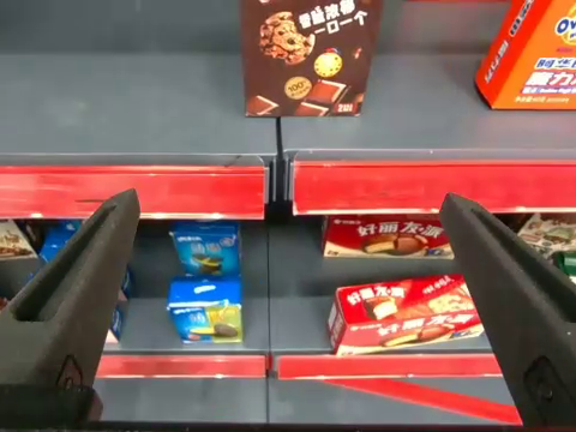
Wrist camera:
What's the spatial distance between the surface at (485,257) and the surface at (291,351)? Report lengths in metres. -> 0.524 m.
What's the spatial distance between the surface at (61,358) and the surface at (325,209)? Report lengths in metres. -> 0.217 m.
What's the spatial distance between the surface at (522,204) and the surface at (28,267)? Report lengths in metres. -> 0.687 m.
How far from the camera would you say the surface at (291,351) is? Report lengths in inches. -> 23.1 in.
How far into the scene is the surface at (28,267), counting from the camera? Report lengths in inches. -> 24.3 in.
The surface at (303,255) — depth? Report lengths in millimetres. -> 698 mm.
